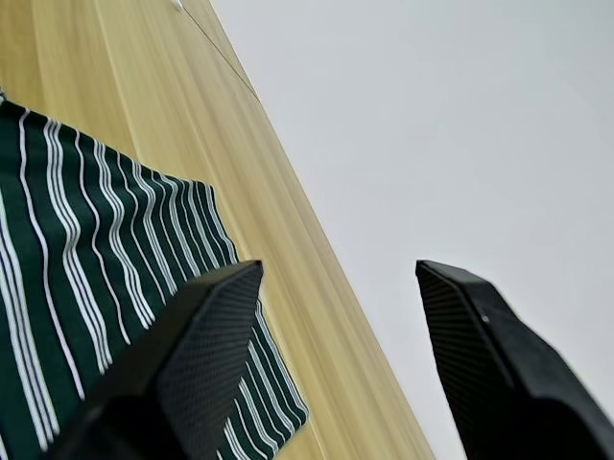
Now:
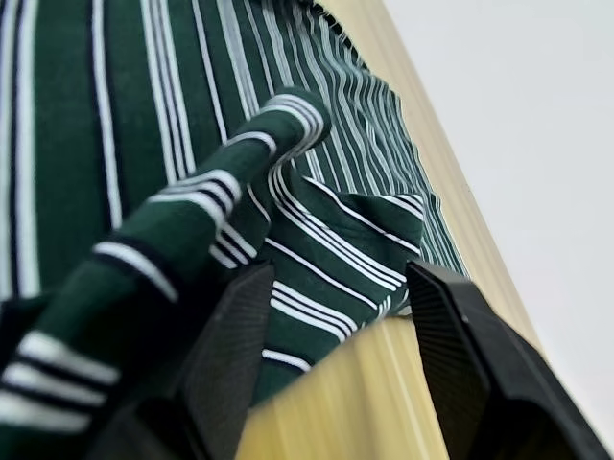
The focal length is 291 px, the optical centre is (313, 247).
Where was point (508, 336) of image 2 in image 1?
on the gripper
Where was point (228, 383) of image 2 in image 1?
on the gripper
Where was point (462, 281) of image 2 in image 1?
on the gripper
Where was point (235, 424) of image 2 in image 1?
on the gripper
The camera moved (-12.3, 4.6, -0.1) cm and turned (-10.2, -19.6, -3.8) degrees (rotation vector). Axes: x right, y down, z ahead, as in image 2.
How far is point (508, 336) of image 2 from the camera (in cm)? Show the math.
Match in image 1: it moves with the camera, so can't triangulate
Depth ≈ 6.0 cm
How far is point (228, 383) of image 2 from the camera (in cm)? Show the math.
Match in image 1: it moves with the camera, so can't triangulate
Depth ≈ 6.9 cm
